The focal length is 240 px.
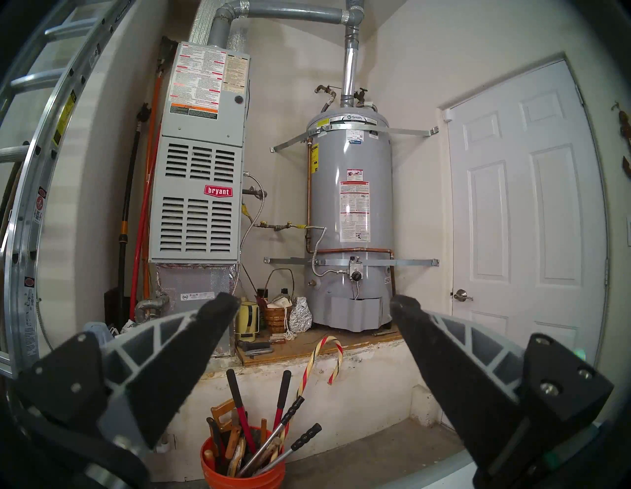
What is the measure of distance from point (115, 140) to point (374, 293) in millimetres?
1642

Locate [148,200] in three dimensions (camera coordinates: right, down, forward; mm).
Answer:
(-919, -238, 1244)

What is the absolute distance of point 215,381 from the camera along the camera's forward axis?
0.93 metres

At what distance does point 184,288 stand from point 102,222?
1.695 feet

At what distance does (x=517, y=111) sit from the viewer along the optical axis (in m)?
1.01

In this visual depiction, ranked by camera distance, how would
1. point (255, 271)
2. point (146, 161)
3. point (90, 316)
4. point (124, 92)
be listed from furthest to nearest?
point (255, 271), point (146, 161), point (124, 92), point (90, 316)

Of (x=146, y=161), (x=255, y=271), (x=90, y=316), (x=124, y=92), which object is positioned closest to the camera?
(x=90, y=316)

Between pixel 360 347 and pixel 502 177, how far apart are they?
117.5 centimetres

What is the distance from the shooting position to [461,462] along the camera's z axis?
29.5 centimetres

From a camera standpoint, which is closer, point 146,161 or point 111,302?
point 111,302

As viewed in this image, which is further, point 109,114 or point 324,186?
point 324,186

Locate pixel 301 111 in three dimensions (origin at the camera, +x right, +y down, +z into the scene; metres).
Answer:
(-0.107, -1.146, 1.999)

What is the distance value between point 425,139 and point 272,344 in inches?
63.05

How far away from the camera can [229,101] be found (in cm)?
101.1

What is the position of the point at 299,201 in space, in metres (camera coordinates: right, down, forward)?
(-0.111, -0.344, 1.967)

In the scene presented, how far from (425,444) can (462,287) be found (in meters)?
0.94

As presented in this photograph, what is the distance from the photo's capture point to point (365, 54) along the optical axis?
215.9cm

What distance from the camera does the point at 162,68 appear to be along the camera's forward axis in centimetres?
144.7

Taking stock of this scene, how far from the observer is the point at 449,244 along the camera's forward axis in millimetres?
1394

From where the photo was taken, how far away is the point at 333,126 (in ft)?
4.99

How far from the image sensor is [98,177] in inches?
35.35

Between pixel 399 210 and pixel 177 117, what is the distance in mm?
1475

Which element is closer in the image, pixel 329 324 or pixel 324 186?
pixel 329 324
